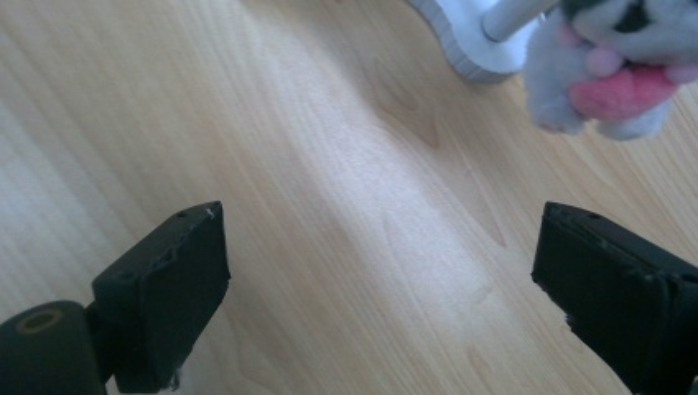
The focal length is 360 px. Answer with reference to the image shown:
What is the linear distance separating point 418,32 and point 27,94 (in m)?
0.21

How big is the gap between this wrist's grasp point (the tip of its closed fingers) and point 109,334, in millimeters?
73

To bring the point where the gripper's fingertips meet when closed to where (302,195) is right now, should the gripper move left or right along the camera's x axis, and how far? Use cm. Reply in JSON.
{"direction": "left", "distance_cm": 3.4}

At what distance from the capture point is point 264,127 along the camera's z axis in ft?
0.64

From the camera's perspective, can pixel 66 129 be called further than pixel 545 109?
Yes

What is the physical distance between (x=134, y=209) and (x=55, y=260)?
44mm

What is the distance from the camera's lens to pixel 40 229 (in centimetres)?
17.7

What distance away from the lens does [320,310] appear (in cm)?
19.7

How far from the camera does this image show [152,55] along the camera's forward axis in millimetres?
187

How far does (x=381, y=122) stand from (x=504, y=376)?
0.551 feet

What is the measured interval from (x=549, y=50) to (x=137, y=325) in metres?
0.16

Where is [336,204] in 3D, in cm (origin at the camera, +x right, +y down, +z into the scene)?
(-0.7, 0.4, 20.0)

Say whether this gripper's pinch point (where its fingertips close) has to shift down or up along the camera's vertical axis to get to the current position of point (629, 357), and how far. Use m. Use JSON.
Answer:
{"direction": "down", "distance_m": 0.024}

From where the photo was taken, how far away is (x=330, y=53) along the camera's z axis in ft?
0.66

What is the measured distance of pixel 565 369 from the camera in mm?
220

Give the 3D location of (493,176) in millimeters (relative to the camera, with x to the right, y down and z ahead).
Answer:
(87, -12, 216)

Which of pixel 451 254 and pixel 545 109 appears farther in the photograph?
pixel 451 254

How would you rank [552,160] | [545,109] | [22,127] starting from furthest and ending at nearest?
[552,160] → [22,127] → [545,109]

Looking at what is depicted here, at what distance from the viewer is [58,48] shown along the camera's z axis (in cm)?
18.0

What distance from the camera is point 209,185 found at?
0.19 m

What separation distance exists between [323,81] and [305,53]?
0.061 feet

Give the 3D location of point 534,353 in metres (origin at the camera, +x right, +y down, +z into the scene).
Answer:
(0.113, 0.095, 0.217)

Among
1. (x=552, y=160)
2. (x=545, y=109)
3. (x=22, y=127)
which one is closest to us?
(x=545, y=109)

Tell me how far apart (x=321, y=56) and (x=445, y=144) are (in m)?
0.09

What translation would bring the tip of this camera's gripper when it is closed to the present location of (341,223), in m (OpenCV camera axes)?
(-0.013, 0.008, 0.088)

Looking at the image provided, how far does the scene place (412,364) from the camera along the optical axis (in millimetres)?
204

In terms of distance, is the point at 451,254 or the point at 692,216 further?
the point at 692,216
